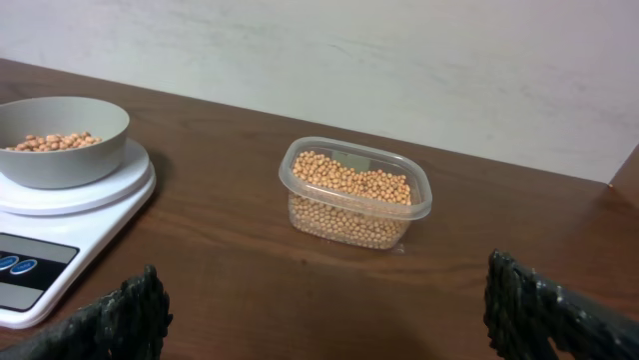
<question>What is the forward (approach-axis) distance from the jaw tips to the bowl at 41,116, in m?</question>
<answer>0.255 m.</answer>
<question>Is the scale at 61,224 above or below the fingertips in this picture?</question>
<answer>Above.</answer>
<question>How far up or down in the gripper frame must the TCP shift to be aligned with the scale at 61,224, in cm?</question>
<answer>8.1 cm down.</answer>
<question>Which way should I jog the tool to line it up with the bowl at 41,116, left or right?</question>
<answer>Left.</answer>
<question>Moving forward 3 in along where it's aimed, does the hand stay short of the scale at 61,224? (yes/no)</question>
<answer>Yes.</answer>
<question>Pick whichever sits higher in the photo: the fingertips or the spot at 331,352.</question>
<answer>The fingertips.</answer>
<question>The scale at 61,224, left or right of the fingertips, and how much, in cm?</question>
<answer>22.3 cm to the left.</answer>
